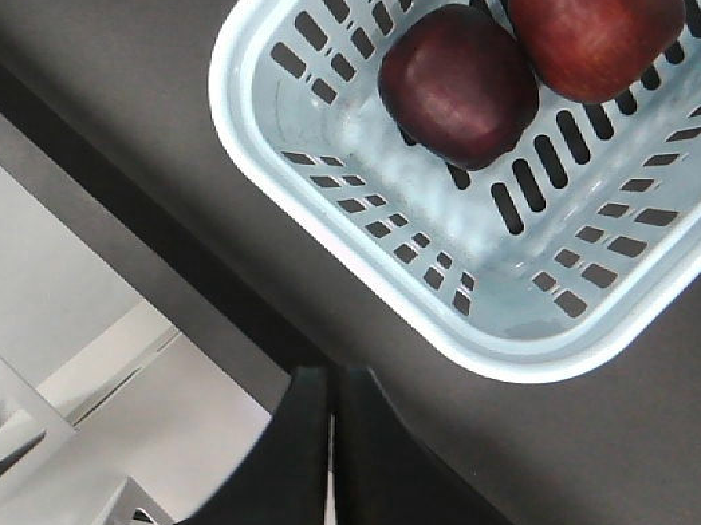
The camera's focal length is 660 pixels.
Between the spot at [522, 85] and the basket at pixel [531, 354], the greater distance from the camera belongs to the spot at [522, 85].
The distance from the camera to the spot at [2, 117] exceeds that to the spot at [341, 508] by 25.5 centimeters.
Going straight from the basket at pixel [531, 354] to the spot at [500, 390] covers 14.0 centimeters.
